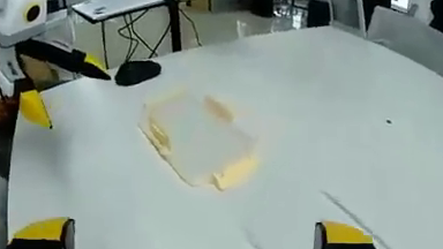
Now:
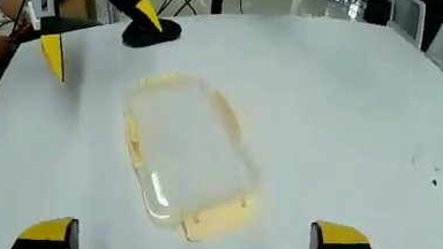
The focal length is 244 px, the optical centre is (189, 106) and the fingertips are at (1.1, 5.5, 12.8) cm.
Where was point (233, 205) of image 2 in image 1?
[243, 161]
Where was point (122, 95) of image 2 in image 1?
[133, 118]
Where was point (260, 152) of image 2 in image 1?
[250, 128]
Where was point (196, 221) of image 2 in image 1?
[222, 176]
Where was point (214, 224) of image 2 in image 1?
[234, 175]
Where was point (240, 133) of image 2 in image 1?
[232, 118]
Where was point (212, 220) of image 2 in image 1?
[232, 173]
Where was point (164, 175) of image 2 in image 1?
[186, 156]
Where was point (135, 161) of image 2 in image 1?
[164, 152]
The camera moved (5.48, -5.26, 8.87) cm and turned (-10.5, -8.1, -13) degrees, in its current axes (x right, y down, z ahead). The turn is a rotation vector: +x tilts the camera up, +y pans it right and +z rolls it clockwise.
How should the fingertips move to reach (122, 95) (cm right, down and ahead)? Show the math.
Match in image 1: (133, 118)
Lens distortion: small
With the camera's turn undone = (133, 118) rotated by (10.5, 8.1, 13) degrees = (172, 65)
Disparity in x = 172 - 122 = 50 px
Pixels from centre = 172 - 189 = -17 px
Depth = (focal length · move right - pixels from centre · move ahead) / disparity = (244 · 5.48 - (-17) · 8.87) / 50 = (1337.12 - (-150.79)) / 50 = 1487.91 / 50 = 29.8 cm
Right of the camera ≈ -8.4 cm
Down from the camera ≈ -1.4 cm
From the fingertips = (right, down, depth) - fingertips = (-8.4, -1.4, 29.8) - (1.1, 5.5, 12.8) = (-9.5, -6.9, 17.0) cm
Between the fingers? no
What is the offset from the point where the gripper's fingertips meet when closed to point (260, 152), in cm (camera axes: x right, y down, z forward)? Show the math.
Match in image 1: (250, 128)
Lens distortion: small
With the camera's turn undone = (250, 128) rotated by (10.5, 8.1, 13) degrees = (286, 101)
Disparity in y = 101 - 152 = -51 px
Pixels from centre = 101 - 106 = -5 px
Depth = (focal length · move down - pixels from centre · move ahead) / disparity = (244 · (-5.26) - (-5) · 8.87) / (-51) = (-1283.44 - (-44.35)) / (-51) = -1239.09 / (-51) = 24.3 cm
Right of the camera ≈ 7.3 cm
Down from the camera ≈ 4.8 cm
From the fingertips = (right, down, depth) - fingertips = (7.3, 4.8, 24.3) - (1.1, 5.5, 12.8) = (6.2, -0.7, 11.5) cm
Between the fingers? no
